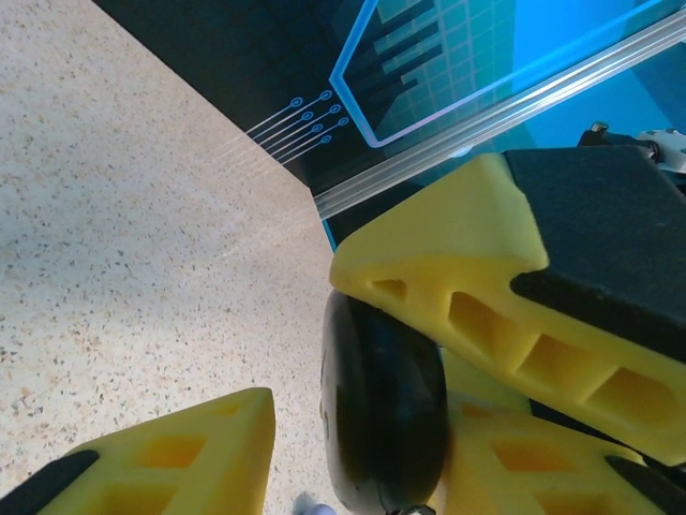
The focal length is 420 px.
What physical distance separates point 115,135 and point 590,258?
0.336 m

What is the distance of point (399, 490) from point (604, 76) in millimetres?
860

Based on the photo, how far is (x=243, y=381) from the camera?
32.5 centimetres

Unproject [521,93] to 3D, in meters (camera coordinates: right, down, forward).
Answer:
(0.318, -0.290, 0.738)

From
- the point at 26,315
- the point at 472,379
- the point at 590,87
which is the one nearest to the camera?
the point at 472,379

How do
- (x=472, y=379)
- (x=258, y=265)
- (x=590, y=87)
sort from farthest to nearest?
(x=590, y=87) > (x=258, y=265) > (x=472, y=379)

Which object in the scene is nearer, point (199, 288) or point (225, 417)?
point (225, 417)

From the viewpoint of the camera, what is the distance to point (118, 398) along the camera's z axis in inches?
8.44

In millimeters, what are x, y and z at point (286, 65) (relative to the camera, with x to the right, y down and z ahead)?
(-69, -235, 512)

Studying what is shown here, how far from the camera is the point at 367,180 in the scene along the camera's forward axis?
2.670 ft

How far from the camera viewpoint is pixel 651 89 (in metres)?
0.696

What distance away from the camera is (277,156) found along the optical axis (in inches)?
26.33

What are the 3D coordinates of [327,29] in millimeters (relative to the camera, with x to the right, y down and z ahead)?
(-18, -265, 484)

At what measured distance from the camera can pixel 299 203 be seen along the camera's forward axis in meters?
0.697

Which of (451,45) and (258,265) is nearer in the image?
(258,265)

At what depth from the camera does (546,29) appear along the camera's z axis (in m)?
0.618

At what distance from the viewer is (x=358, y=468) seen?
2.77 inches

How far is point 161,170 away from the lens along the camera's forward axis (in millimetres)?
347

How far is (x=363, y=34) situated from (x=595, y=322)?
1.755 ft

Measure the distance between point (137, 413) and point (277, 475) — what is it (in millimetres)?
134

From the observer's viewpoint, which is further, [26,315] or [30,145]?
[30,145]

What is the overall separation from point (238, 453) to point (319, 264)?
583 millimetres

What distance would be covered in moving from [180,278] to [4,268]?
12.4 cm
